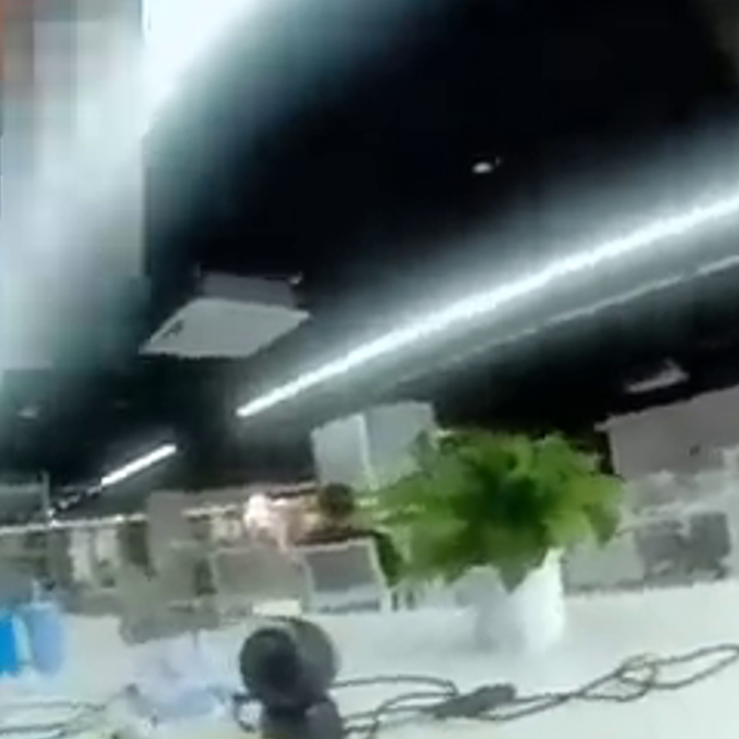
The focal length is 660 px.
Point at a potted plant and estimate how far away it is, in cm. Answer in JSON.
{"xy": [491, 509], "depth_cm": 88.3}
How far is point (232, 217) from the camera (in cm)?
309.9
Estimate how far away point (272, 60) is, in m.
2.127
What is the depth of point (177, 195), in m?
2.817
